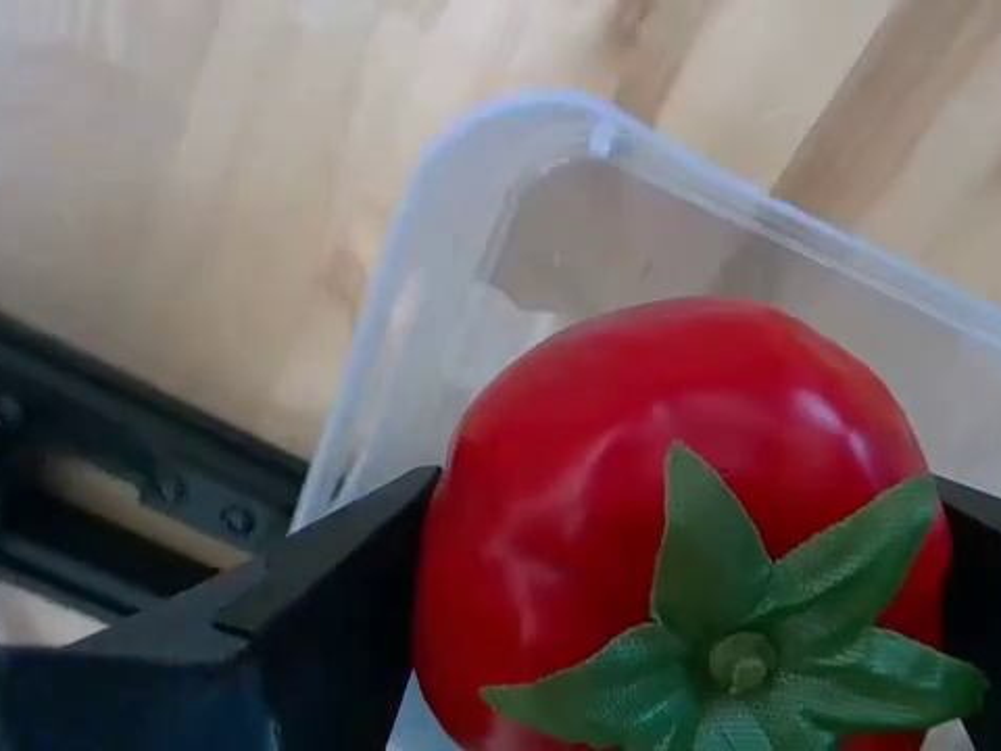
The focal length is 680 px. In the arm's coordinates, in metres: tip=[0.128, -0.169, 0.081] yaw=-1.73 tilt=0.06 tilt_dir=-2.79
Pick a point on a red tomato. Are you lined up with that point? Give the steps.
Red tomato: pixel (699, 372)
Going straight down, the gripper lands at: (654, 499)
Gap right in the picture ≈ 0.002 m
Gap up in the picture ≈ 0.032 m
Picture right, in the arm's axes = (cos(yaw), sin(yaw)) = (cos(-1.73), sin(-1.73)) = (-0.159, -0.987)
Picture up, in the arm's axes = (-sin(yaw), cos(yaw)) = (0.987, -0.159)
Move = gap right × picture right + gap up × picture up = 0.002 × (-0.159, -0.987) + 0.032 × (0.987, -0.159) = (0.031, -0.007) m
Target = tip + move = (0.128, -0.169) + (0.031, -0.007) = (0.159, -0.176) m
Distance to move = √(0.031² + (-0.007)²) = 0.032 m
Lined up (within 0.02 m)? 0.032 ≥ 0.02, so no
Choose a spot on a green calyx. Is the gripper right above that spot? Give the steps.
Green calyx: pixel (760, 668)
Going straight down, the gripper lands at: (654, 499)
Gap right in the picture ≈ 0.006 m
Gap up in the picture ≈ 0.009 m, ignoring height (the point only appears below the landing spot because of the viewpoint)
Picture right, in the arm's axes = (cos(yaw), sin(yaw)) = (cos(-1.73), sin(-1.73)) = (-0.159, -0.987)
Picture up, in the arm's axes = (-sin(yaw), cos(yaw)) = (0.987, -0.159)
Move = gap right × picture right + gap up × picture up = 0.006 × (-0.159, -0.987) + 0.009 × (0.987, -0.159) = (0.008, -0.007) m
Target = tip + move = (0.128, -0.169) + (0.008, -0.007) = (0.136, -0.176) m
Distance to move = √(0.008² + (-0.007)²) = 0.011 m
Lined up (within 0.02 m)? 0.011 < 0.02, so yes
